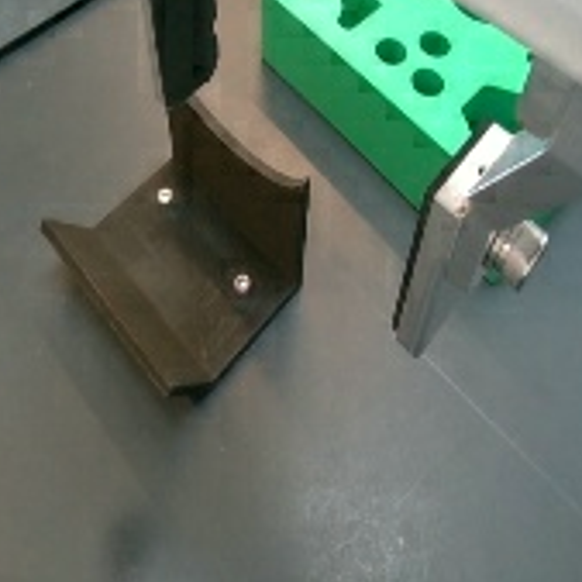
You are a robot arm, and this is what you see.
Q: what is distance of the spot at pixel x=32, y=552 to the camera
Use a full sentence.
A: From the viewpoint of this photo, the spot at pixel x=32, y=552 is 27.0 centimetres away.
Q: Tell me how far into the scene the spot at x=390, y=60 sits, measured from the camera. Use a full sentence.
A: The spot at x=390, y=60 has a depth from the camera of 38.7 centimetres.
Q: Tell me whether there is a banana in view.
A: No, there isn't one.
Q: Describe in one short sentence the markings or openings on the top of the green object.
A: The green object's top has round holes and larger angular cutouts.
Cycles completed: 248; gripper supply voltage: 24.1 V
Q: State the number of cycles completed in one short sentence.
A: 248 cycles have been completed.
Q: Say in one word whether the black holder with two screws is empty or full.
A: Empty
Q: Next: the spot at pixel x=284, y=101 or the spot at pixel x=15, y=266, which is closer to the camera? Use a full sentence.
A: Looking at the spot at pixel x=284, y=101 and the spot at pixel x=15, y=266, what sits nearer the lens is the spot at pixel x=15, y=266.
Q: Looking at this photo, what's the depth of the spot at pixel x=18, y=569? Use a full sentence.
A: The z-distance from the camera to the spot at pixel x=18, y=569 is 26.7 centimetres.
